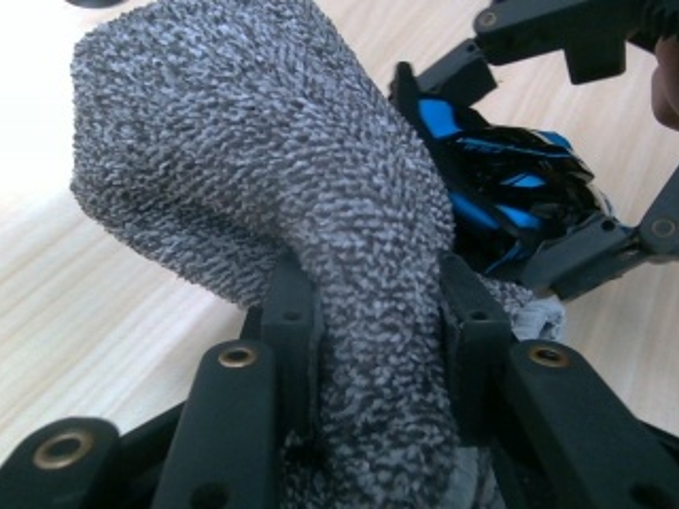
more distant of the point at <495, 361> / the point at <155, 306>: point at <155, 306>
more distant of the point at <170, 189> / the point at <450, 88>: point at <450, 88>
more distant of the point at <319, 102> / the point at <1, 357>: point at <1, 357>
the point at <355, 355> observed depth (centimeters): 7.8
